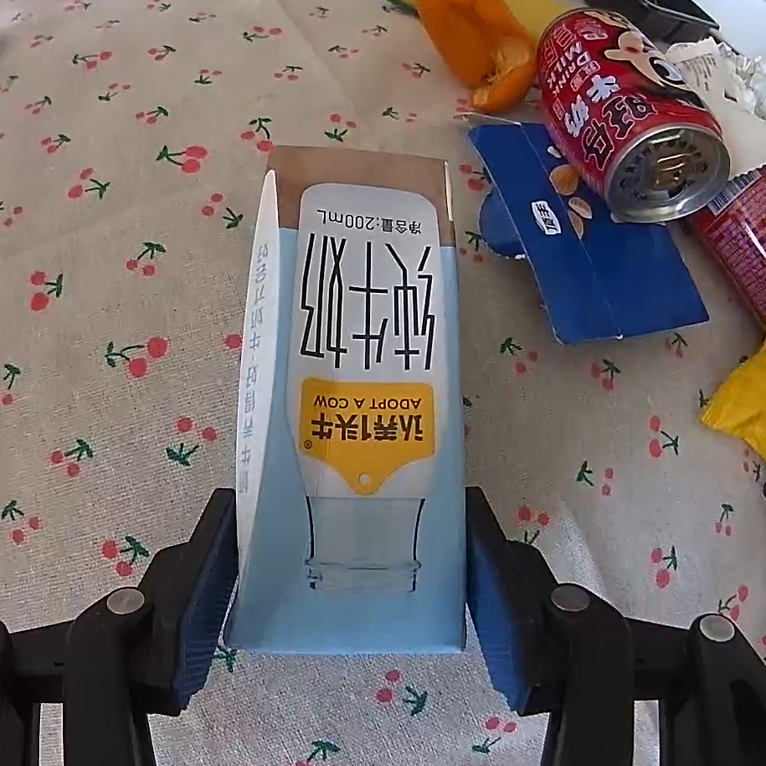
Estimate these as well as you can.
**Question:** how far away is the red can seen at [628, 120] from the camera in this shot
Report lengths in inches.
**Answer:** around 4.9 inches

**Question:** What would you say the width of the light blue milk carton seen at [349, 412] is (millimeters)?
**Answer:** around 45 millimeters

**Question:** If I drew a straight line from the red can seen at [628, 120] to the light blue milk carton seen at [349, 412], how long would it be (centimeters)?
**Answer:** around 12.0 centimeters

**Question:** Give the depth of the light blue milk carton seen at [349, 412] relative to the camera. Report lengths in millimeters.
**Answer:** around 101 millimeters

